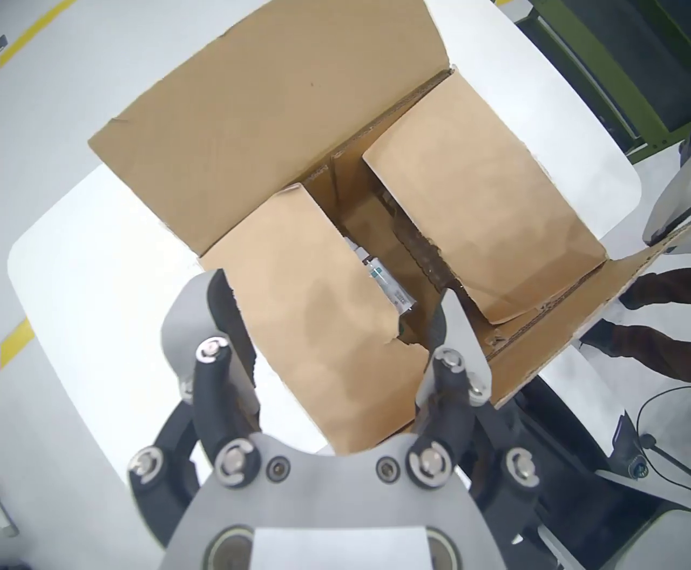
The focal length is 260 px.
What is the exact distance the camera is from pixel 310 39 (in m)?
0.201

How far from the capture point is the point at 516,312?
248 millimetres

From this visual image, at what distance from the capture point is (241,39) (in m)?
0.188

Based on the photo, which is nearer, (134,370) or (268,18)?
(268,18)

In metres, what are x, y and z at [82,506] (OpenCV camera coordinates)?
(-1.012, 0.872, 0.902)

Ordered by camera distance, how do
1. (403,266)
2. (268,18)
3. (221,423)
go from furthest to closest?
(403,266) > (268,18) > (221,423)

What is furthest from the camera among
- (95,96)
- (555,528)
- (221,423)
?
(95,96)

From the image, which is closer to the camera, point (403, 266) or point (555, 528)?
point (403, 266)

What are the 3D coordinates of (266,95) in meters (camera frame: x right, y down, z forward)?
(-0.057, -0.160, 0.208)

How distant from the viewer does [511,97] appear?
398 millimetres

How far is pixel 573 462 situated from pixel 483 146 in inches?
32.37

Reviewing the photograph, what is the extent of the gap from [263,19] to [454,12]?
0.437 meters

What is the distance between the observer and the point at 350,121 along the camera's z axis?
233 mm

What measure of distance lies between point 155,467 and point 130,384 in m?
0.440

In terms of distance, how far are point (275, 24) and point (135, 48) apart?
158.9 cm

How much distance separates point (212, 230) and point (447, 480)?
24.4 centimetres

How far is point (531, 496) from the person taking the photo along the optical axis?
6.0 cm

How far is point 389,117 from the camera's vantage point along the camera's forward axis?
24.5 cm

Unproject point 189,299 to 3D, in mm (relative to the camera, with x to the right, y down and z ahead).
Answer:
(-53, 4, 92)

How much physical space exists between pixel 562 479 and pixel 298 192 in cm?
89.4

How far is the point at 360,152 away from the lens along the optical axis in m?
0.264

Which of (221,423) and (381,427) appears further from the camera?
(381,427)

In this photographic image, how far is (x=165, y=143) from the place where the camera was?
200 millimetres
